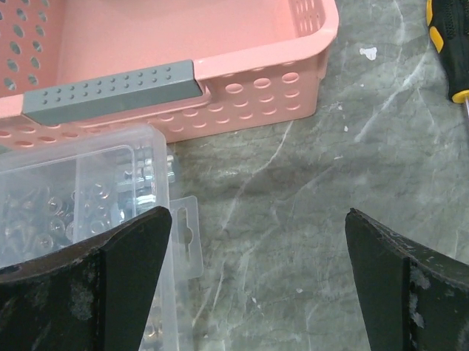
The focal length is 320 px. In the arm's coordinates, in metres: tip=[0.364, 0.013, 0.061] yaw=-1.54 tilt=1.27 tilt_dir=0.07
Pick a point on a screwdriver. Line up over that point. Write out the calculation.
Screwdriver: at (449, 16)
Spot straight below the gripper: (269, 233)
Gap right in the image ≈ 0.118 m
Gap up in the image ≈ 0.129 m
Image right, in the arm's axes = (cos(yaw), sin(yaw)) = (cos(-1.54), sin(-1.54)) = (0.031, -1.000)
Image up, in the arm's axes = (-sin(yaw), cos(yaw)) = (1.000, 0.031)
Move = gap right · image right + gap up · image up = 0.118 · (0.031, -1.000) + 0.129 · (1.000, 0.031) = (0.133, -0.114) m
Goal = tip + move = (0.364, 0.013) + (0.133, -0.114) = (0.497, -0.101) m
Distance to move = √(0.133² + (-0.114)²) = 0.175 m
Lined up before the move (within 0.02 m)? 0.175 ≥ 0.02, so no
